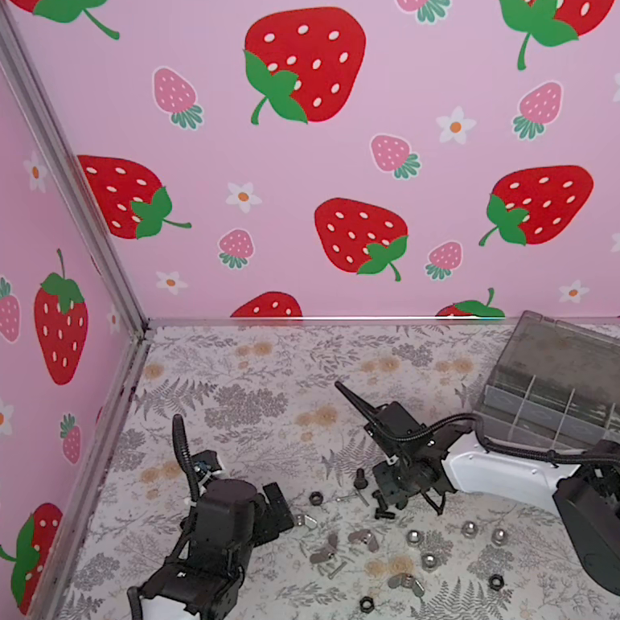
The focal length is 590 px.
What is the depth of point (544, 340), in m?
1.209
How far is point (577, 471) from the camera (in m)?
0.580
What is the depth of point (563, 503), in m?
0.547
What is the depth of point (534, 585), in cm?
88.7
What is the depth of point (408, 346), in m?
1.194
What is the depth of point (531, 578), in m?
0.894
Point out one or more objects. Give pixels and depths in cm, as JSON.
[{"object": "silver wing nut", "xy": [324, 552], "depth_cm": 90.6}]
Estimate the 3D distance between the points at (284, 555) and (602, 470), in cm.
52.8
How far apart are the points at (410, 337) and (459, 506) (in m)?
0.393
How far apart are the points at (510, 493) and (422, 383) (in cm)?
51.6
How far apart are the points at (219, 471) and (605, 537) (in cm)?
47.3
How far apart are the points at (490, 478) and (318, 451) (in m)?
0.454
